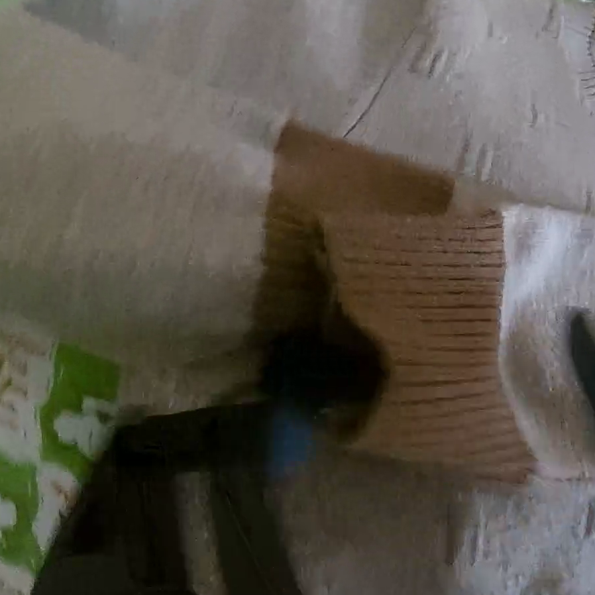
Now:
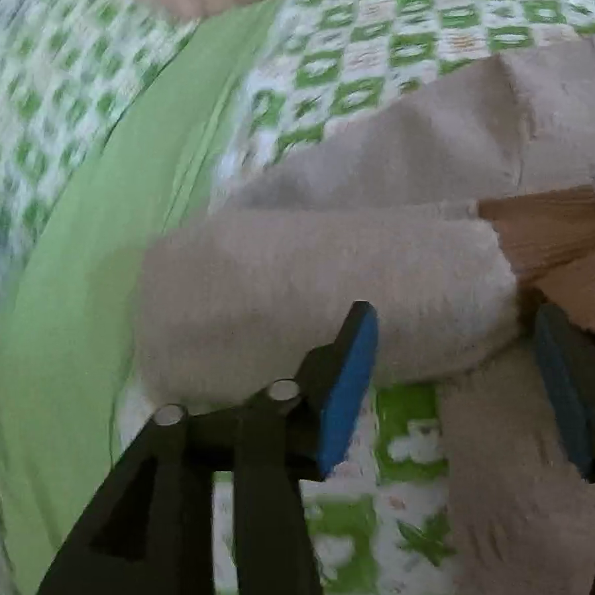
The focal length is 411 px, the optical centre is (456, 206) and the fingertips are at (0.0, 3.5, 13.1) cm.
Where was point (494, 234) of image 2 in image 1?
[270, 182]
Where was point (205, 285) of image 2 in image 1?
out of view
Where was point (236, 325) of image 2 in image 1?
out of view
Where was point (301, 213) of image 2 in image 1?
[78, 41]
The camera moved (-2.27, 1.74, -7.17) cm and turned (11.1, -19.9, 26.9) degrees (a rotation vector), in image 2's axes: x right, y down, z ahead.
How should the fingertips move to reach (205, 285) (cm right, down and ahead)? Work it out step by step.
Same point in image 1: out of view, so can't triangulate
Depth by eye ~ 15.4 cm
Right of the camera ~ -11.1 cm
Down from the camera ~ 3.5 cm
Offset = (right, down, depth) - fingertips = (-11.1, 3.5, 15.4) - (0.0, 3.5, 13.1) = (-11.1, 0.0, 2.3) cm
Would closing now pinch that exact spot? no
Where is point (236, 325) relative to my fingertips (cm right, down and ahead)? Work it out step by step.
Same point in image 1: out of view, so can't triangulate
Depth by eye ~ 14.4 cm
Right of the camera ~ -8.9 cm
Down from the camera ~ 4.8 cm
Offset = (right, down, depth) - fingertips = (-8.9, 4.8, 14.4) - (0.0, 3.5, 13.1) = (-8.9, 1.3, 1.3) cm
Would closing now pinch that exact spot? no
